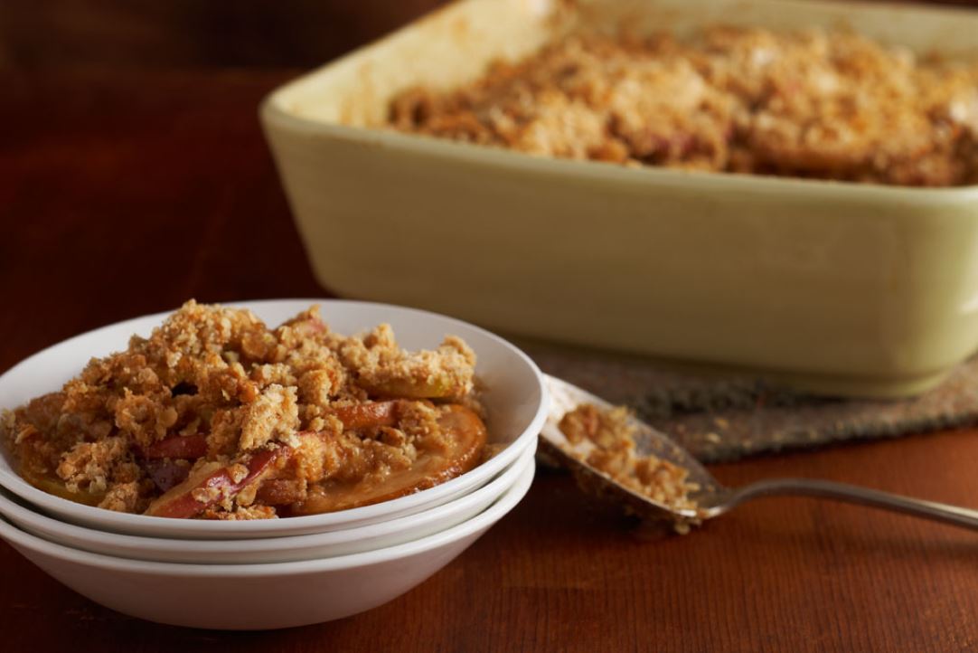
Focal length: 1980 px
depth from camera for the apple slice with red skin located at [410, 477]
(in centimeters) 52.4 cm or so.
